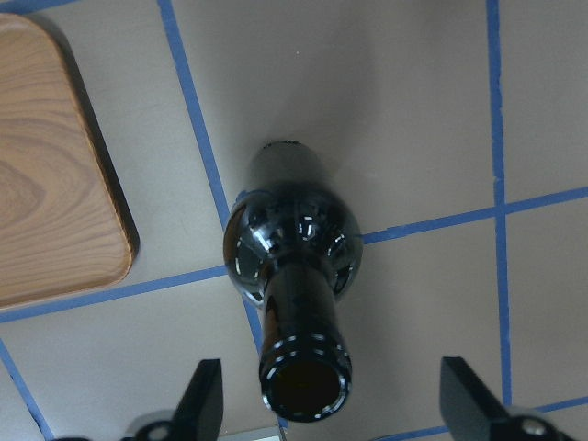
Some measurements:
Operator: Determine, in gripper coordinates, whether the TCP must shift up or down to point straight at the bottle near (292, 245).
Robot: up
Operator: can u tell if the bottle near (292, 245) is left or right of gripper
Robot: left
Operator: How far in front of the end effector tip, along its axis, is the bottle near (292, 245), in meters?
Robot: roughly 0.038 meters
